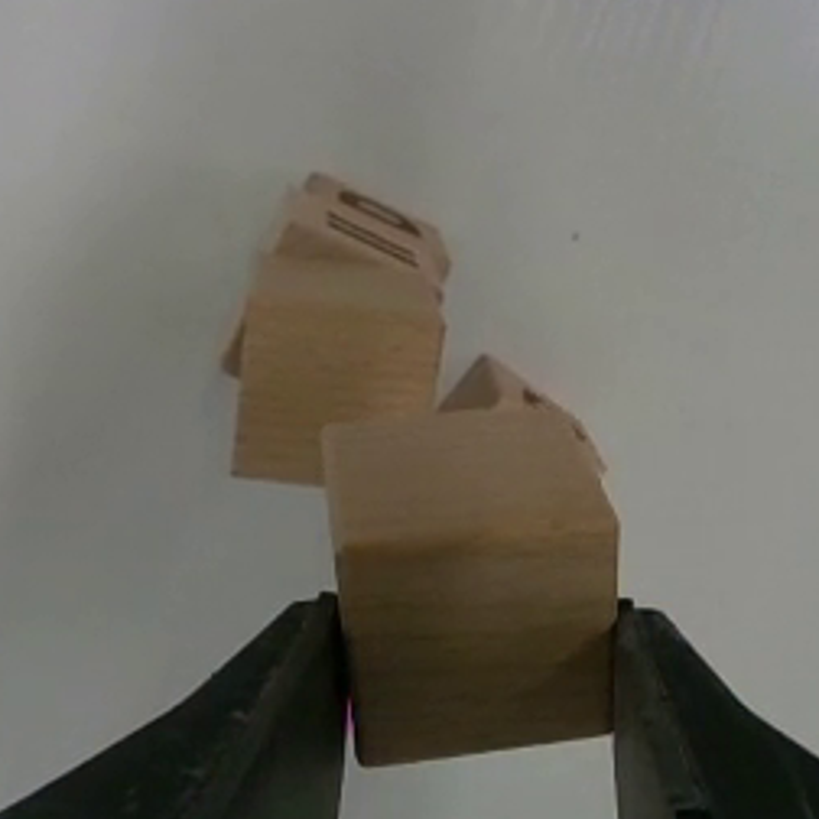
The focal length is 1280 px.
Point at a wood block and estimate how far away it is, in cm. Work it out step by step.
Position in the image: (346, 339)
Opposite edges: (244, 366), (435, 381)
Size in the image = sqrt((435 - 244)^2 + (381 - 366)^2) = 192 px
Actual size ≈ 2.9 cm
Depth = focal length * actual size / size in the image = 1280 * 2.9 / 192 = 19.3 cm
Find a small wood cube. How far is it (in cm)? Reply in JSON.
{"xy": [333, 219], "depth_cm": 23.1}
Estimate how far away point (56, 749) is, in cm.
31.2
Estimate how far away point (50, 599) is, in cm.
29.5
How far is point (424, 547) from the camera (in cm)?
13.5
